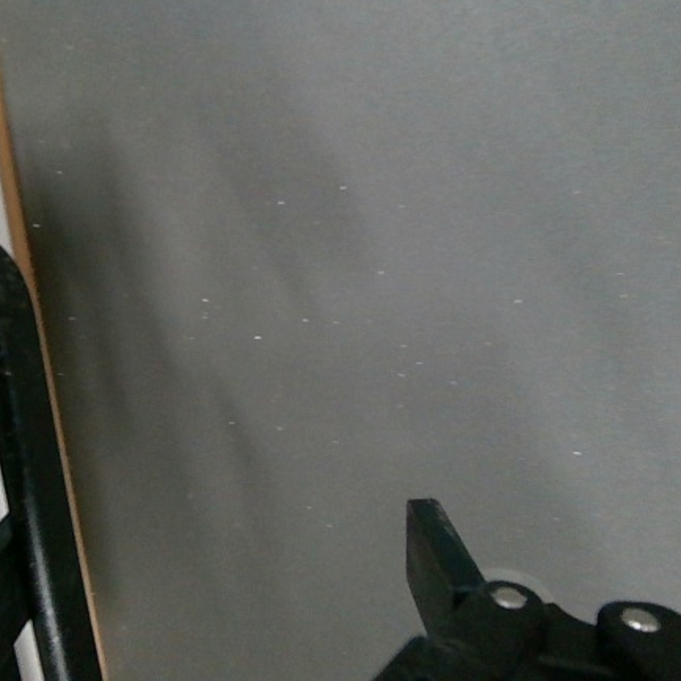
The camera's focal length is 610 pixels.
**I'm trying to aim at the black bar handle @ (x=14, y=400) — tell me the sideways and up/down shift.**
Getting the TCP in line with the black bar handle @ (x=14, y=400) takes 40 mm left and 48 mm up.

